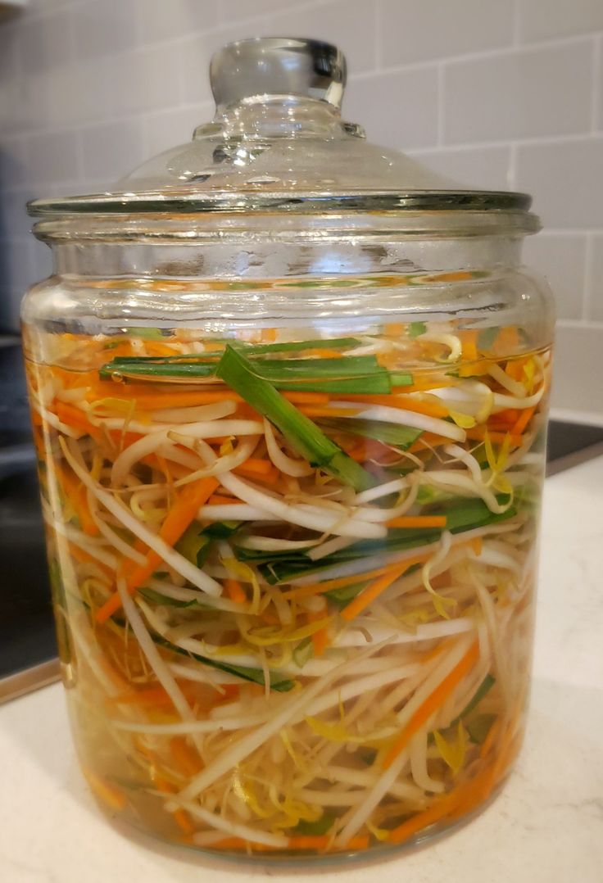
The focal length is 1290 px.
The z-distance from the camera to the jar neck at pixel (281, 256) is 399 mm.
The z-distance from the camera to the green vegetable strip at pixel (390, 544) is 386 mm.
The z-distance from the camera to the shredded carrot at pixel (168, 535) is 383 mm.
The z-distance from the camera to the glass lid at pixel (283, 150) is 437 mm.
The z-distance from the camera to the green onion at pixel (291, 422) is 368 mm.
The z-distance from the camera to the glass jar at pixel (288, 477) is 375 mm.
